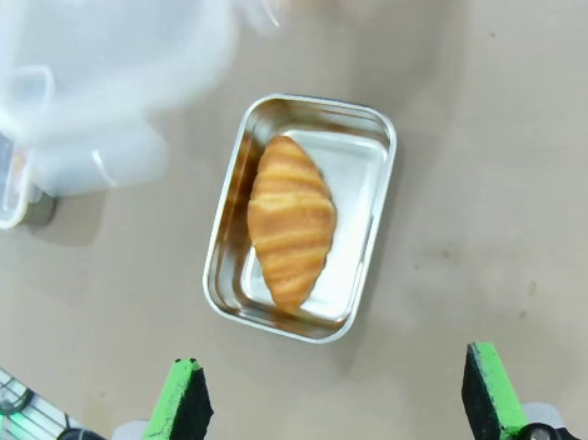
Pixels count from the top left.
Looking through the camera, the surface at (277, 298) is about 0.367 m away.
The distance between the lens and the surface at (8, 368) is 0.497 m.
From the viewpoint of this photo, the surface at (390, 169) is 0.348 m away.
